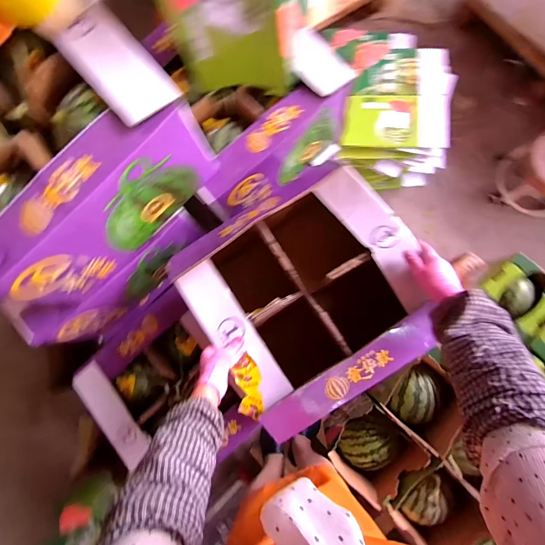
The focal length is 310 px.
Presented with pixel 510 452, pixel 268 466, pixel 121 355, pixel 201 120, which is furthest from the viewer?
pixel 268 466

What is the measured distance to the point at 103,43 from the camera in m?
0.489

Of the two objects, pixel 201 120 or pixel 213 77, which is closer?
pixel 201 120

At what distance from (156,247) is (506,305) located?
1100 mm

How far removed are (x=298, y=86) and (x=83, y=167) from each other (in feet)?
1.645

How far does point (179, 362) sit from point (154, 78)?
2.344ft

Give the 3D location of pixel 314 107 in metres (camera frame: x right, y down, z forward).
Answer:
(0.098, -0.381, 0.718)

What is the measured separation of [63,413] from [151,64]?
2.121 m

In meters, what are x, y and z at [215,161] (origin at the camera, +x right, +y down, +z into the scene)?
(-0.125, -0.244, 0.682)

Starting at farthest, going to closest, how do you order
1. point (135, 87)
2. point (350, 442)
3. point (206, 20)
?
point (350, 442) > point (206, 20) > point (135, 87)

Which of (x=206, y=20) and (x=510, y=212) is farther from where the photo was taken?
(x=510, y=212)

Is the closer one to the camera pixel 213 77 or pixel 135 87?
pixel 135 87

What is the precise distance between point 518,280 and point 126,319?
1.244m

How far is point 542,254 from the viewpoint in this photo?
1317mm

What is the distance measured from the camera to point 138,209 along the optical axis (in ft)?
1.866

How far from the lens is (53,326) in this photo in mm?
692

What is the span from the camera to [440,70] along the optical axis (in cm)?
123.4

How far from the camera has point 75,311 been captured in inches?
27.62

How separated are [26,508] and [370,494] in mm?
1917

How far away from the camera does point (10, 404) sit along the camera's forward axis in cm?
187.1

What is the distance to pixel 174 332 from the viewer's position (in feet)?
2.923

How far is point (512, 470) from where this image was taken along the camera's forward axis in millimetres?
278

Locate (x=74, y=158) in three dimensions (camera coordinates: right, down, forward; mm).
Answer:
(-299, -172, 467)
